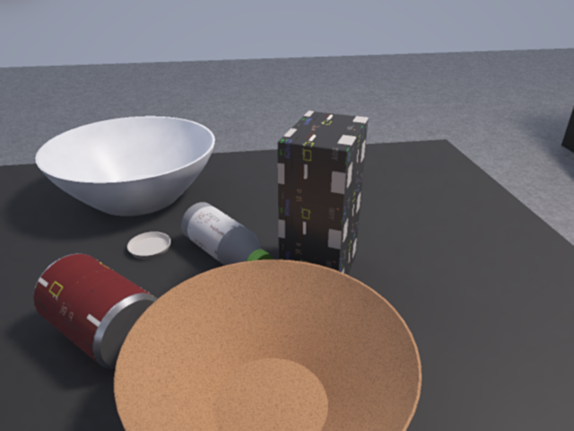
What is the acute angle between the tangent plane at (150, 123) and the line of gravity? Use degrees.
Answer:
22
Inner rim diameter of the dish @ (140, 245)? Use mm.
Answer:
52
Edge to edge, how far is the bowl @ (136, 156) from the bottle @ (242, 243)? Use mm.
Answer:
49
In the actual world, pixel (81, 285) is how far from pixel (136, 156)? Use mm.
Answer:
400
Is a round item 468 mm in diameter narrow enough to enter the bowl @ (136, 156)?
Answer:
no
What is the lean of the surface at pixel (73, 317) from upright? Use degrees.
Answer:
33
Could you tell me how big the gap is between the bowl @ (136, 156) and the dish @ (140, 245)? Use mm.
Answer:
43
